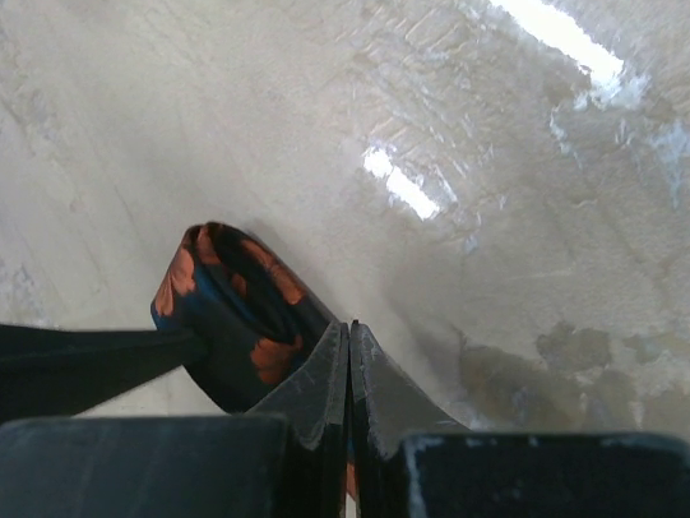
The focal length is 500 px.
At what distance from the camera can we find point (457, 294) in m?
0.16

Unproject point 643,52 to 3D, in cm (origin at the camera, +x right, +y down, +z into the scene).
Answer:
(7.4, -5.1, 12.3)

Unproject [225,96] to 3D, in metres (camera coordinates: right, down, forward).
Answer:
(-0.048, -0.065, 0.203)

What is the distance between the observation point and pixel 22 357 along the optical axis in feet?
0.43

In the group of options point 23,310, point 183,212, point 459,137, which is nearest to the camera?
point 459,137

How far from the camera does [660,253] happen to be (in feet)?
0.41

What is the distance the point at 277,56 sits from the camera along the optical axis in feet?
0.61

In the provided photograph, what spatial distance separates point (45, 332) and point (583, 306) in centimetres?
15.0

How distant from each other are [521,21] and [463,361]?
0.10m

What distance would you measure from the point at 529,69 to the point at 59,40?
0.793ft

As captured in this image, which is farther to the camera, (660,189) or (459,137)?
(459,137)

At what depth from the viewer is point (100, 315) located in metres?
0.28

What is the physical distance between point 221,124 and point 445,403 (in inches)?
5.46

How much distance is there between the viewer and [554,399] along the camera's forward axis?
0.14m

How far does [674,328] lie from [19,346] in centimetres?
17.1

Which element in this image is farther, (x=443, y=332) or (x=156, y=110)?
(x=156, y=110)

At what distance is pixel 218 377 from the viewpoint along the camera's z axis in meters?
0.17

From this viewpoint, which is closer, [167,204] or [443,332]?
[443,332]

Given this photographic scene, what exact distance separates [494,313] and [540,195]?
0.04m

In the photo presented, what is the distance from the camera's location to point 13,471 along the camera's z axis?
3.2 centimetres

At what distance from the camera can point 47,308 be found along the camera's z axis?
1.010ft

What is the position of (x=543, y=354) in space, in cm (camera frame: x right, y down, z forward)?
(5.9, 2.8, 14.5)

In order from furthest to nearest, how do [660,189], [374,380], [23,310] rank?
[23,310], [660,189], [374,380]
